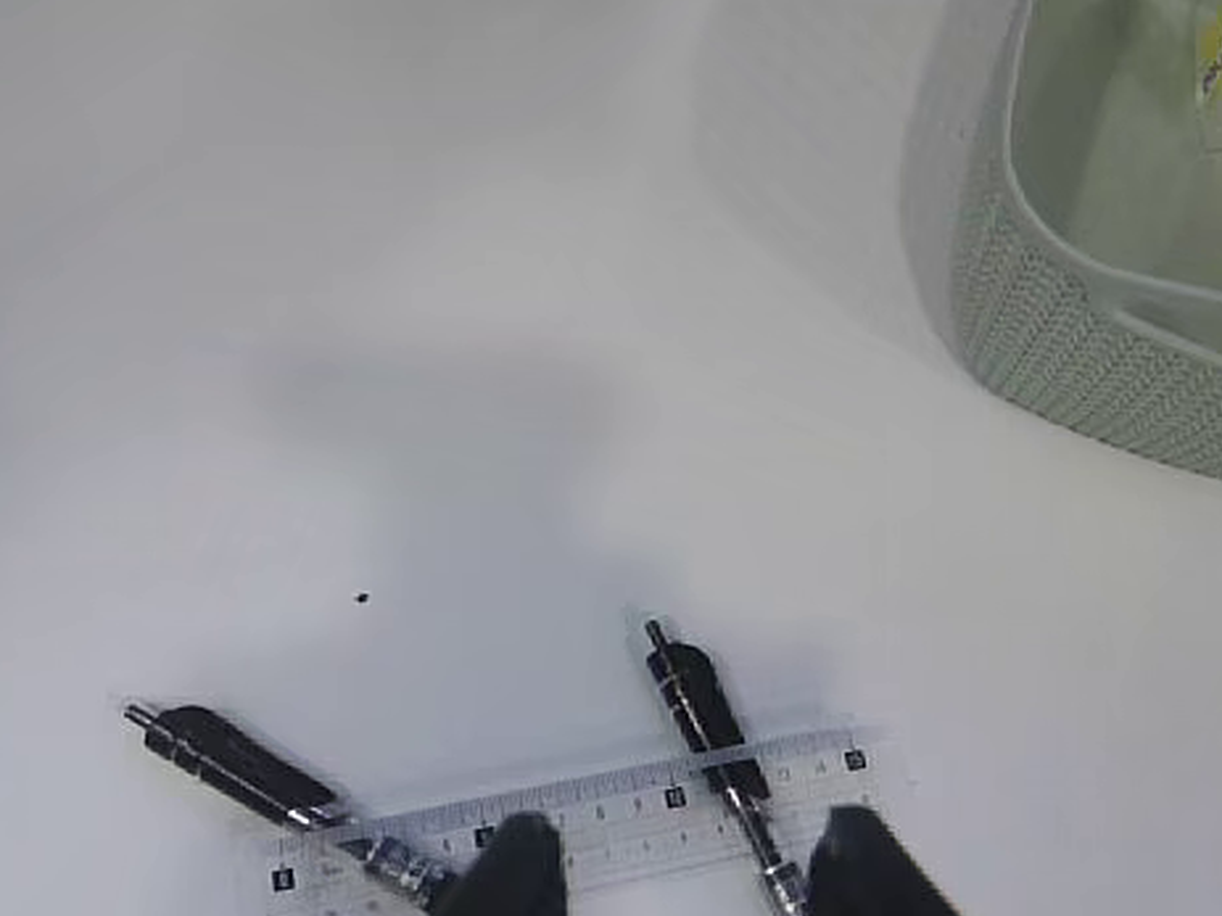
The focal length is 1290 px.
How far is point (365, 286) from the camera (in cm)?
39.2
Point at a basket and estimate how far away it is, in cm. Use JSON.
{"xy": [1202, 378], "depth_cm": 33.1}
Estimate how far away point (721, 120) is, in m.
0.42
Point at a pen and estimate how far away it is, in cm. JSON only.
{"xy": [193, 740], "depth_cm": 33.4}
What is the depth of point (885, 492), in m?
0.39
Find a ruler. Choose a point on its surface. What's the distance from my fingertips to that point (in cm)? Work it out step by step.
Where the fingertips would meet: at (681, 848), depth ≈ 12.1 cm
Ruler: at (632, 824), depth ≈ 33.5 cm
Forward = object depth − fingertip depth = 33.5 − 12.1 = 21.4 cm
Right of the fingertips ≈ -1.5 cm
Down from the fingertips ≈ 3.9 cm
Straight-line distance = √(forward² + right² + down²) = √(21.4² + (-1.5)² + 3.9²) = 21.8 cm
